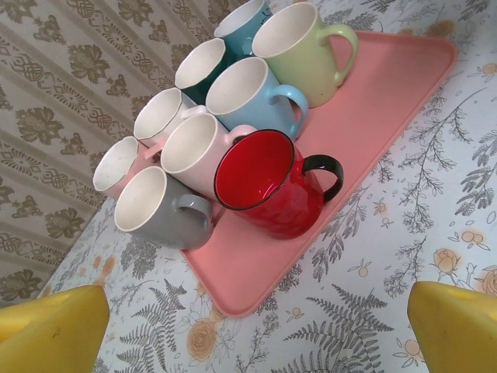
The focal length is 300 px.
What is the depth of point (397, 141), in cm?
31.3
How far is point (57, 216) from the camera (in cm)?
58.8
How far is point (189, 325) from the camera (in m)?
0.35
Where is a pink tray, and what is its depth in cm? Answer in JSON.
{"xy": [399, 69], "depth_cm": 35.1}
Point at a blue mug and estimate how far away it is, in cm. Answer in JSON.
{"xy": [252, 108], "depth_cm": 31.4}
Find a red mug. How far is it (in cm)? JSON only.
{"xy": [265, 183], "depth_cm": 34.4}
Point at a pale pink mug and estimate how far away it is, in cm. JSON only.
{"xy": [125, 159], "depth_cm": 40.4}
